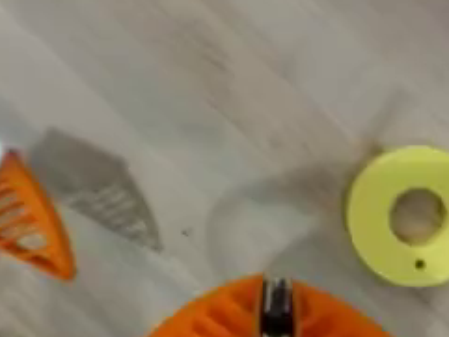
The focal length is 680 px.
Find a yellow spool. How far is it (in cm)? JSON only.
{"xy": [420, 168], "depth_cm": 42.6}
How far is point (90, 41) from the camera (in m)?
0.437
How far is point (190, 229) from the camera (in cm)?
45.1
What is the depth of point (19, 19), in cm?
43.6
